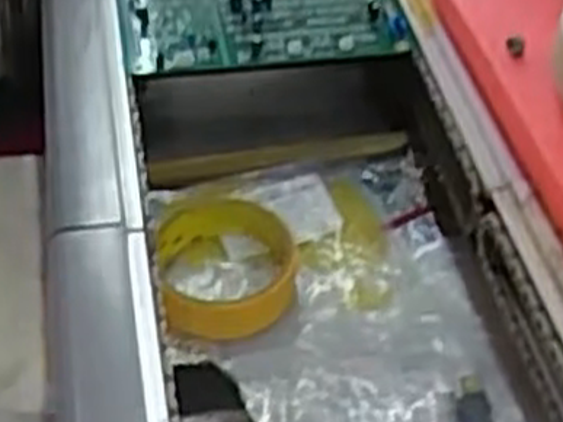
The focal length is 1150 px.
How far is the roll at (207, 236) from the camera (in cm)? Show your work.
Edges: (224, 195), (224, 342)
True span ≈ 8.7 cm
Apparent span = 342 − 195 = 147 px
Distance = focal length × true span / apparent span = 1150 × 8.7 / 147 = 68.1 cm
